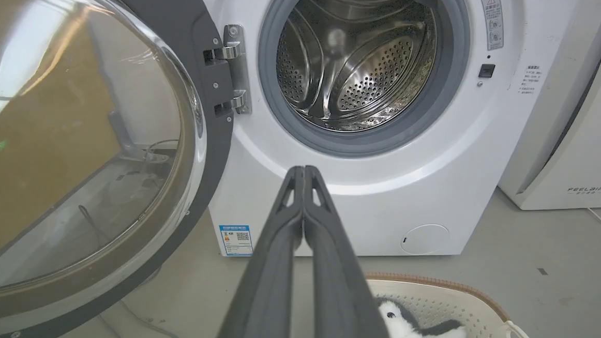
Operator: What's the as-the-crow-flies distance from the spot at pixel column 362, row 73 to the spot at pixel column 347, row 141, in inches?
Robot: 14.3 in
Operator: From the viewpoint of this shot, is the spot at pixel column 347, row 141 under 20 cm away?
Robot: no
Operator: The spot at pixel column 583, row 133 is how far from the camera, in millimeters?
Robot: 589 mm
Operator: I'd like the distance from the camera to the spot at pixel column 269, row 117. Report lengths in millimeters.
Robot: 451 mm
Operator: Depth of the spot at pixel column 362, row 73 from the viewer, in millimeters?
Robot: 742 mm
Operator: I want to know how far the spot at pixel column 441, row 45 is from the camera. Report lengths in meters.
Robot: 0.389 m
